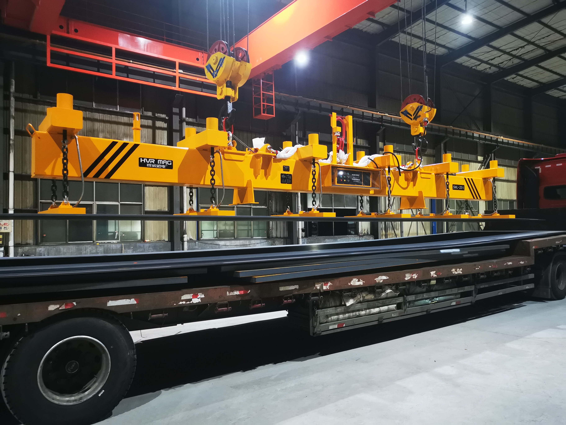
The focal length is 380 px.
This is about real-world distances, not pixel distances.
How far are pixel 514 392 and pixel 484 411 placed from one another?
0.50m

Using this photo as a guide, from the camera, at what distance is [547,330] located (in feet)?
15.4

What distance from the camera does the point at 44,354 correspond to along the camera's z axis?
96.7 inches

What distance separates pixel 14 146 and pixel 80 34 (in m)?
3.12

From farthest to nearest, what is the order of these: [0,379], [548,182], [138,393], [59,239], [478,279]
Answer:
[59,239], [548,182], [478,279], [138,393], [0,379]

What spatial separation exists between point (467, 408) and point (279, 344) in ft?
6.93

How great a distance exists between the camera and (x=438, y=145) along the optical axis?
18.5 m

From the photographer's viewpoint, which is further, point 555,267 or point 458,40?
point 458,40

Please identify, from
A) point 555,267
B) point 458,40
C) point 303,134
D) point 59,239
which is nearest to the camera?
point 555,267

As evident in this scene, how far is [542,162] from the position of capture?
25.7 feet

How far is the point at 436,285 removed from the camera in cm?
476

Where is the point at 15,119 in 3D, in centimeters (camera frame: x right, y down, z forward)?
(-649, -225, 921)

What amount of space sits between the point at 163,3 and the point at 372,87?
8.93 m

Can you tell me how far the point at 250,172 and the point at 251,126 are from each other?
8.41m

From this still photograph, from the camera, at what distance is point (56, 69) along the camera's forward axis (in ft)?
31.8

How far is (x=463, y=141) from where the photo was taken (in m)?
19.9

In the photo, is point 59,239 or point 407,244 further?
point 59,239

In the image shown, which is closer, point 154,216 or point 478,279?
point 154,216

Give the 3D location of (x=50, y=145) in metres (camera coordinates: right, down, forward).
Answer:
(-2.16, -0.63, 3.54)

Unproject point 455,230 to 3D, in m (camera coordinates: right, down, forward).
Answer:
(9.06, 0.96, 19.95)

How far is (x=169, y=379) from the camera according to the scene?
3377 millimetres

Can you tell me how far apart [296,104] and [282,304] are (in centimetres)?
1069

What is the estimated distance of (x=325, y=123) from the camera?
48.5 feet
